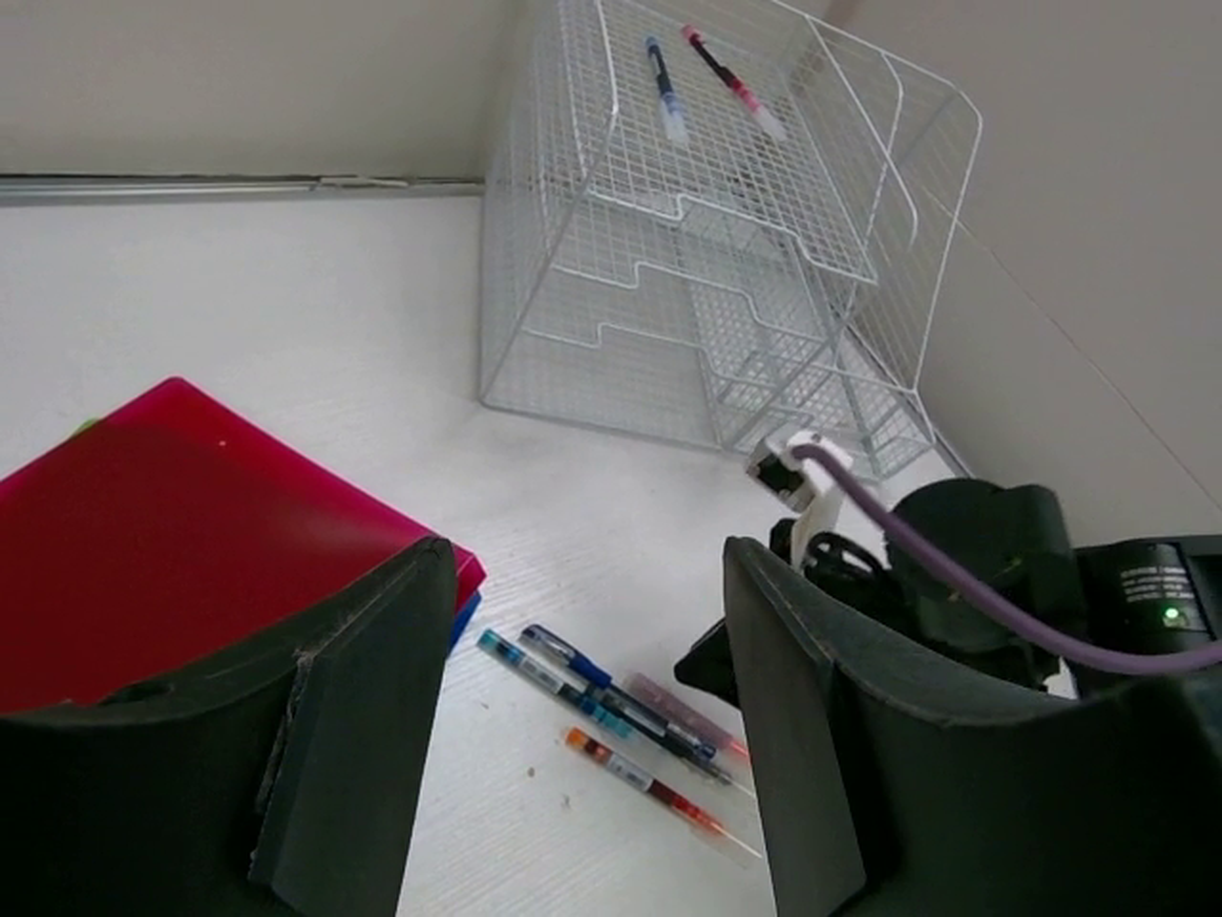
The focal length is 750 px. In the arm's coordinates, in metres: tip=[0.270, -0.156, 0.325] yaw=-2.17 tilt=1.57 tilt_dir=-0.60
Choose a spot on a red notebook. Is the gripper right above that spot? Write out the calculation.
Red notebook: at (167, 533)
Where the gripper would land: (363, 860)
Offset right in the image ≈ -0.141 m
Offset up in the image ≈ 0.153 m
Image right, in the arm's axes = (cos(yaw), sin(yaw)) = (cos(-2.17), sin(-2.17)) = (-0.564, -0.826)
Image up, in the arm's axes = (-sin(yaw), cos(yaw)) = (0.826, -0.564)
Move = offset right × image right + offset up × image up = -0.141 × (-0.564, -0.826) + 0.153 × (0.826, -0.564) = (0.206, 0.030) m
Target = tip + move = (0.270, -0.156) + (0.206, 0.030) = (0.476, -0.126) m
Length of the move = √(0.206² + 0.030²) = 0.208 m
Lined up (within 0.02 m)? 0.208 ≥ 0.02, so no
